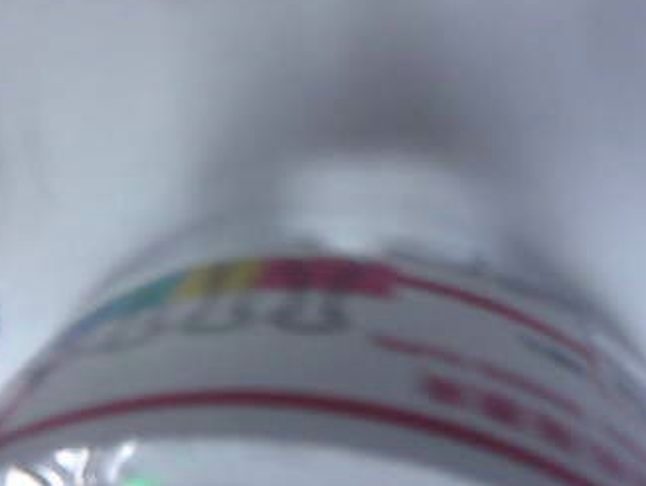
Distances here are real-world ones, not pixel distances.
The estimated distance from pixel (599,2) to pixel (220,89) is 4.3 centimetres.
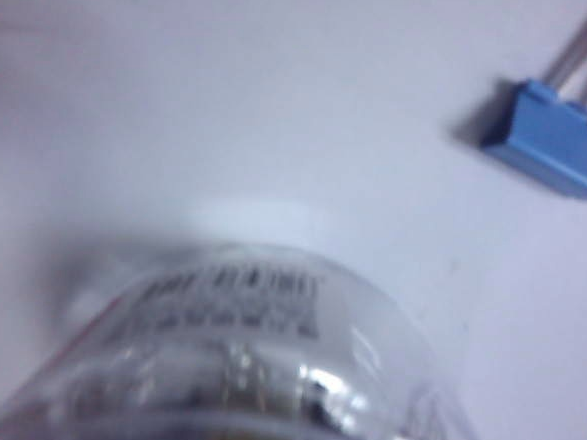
The estimated distance from pixel (456,98) to pixel (476,325) is 5.4 centimetres.
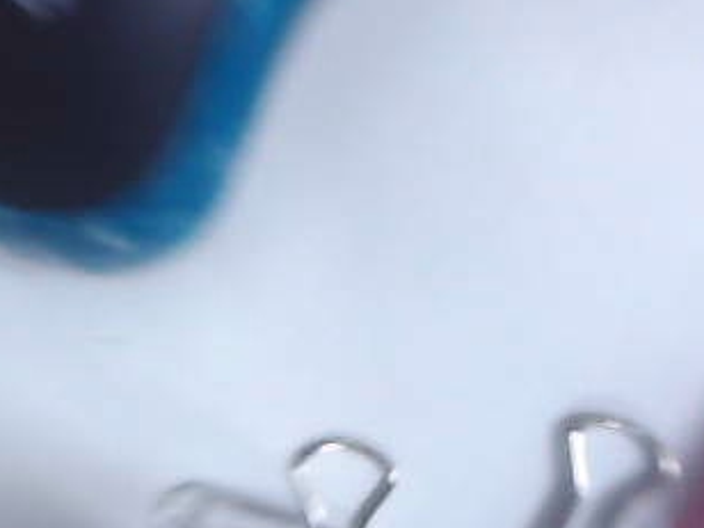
The estimated distance from pixel (682,321) to pixel (3,126) is 9.1 centimetres.
